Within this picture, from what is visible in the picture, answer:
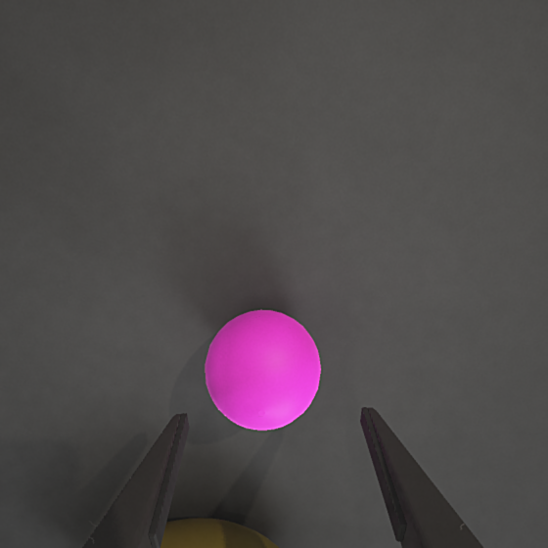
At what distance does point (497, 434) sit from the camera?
6.49 inches

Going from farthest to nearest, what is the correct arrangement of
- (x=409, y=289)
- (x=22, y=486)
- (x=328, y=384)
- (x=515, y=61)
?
(x=22, y=486)
(x=328, y=384)
(x=409, y=289)
(x=515, y=61)

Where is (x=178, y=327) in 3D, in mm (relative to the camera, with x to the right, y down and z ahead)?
(-38, 21, 136)

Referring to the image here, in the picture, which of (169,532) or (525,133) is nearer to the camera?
(525,133)

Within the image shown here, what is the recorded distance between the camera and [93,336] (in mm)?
138

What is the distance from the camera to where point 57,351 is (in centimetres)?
14.1

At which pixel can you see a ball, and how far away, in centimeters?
(262, 370), 10.1 centimeters

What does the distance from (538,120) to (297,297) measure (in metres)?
0.095

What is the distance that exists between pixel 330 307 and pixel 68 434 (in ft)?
0.451

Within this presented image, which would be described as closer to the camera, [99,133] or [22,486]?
[99,133]

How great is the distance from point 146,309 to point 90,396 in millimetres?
55

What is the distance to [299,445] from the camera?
0.167m

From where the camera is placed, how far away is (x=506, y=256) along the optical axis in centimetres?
12.4

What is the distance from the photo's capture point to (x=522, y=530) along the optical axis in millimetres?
200

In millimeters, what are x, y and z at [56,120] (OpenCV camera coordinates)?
(-66, -46, 104)

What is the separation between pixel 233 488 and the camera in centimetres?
18.1

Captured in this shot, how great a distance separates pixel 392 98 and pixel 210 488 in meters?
0.195

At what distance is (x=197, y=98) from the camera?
101mm
